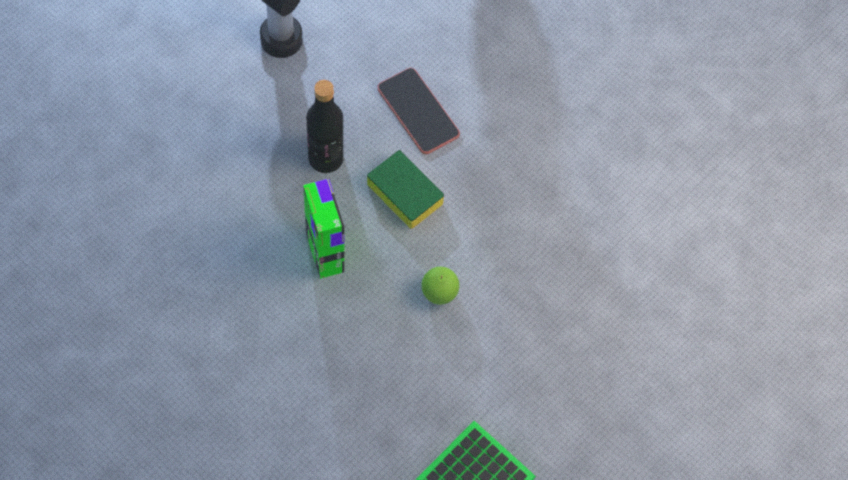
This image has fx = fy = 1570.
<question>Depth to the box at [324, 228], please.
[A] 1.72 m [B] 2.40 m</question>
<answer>[B] 2.40 m</answer>
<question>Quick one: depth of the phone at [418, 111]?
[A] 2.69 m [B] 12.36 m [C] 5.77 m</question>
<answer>[A] 2.69 m</answer>
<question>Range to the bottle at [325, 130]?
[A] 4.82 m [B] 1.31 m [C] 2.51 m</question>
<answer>[C] 2.51 m</answer>
